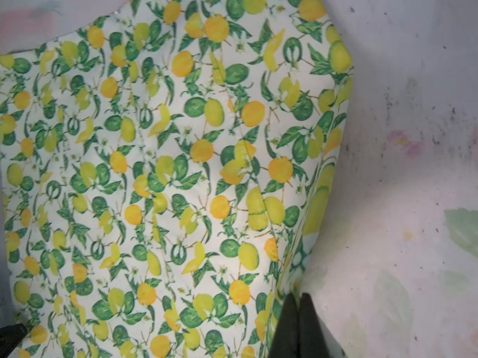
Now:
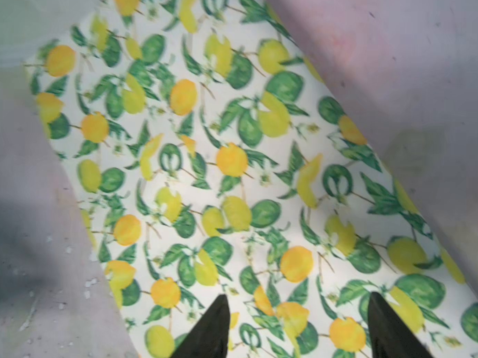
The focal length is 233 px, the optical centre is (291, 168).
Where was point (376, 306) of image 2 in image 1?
on the gripper
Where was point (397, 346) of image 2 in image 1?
on the gripper
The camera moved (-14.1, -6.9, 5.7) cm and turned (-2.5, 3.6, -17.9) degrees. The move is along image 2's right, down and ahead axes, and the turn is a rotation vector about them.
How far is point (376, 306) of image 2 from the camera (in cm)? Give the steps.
Match in image 1: it moves with the camera, so can't triangulate
Depth ≈ 8.4 cm
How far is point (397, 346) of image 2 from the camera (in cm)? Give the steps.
Match in image 1: it moves with the camera, so can't triangulate
Depth ≈ 6.7 cm
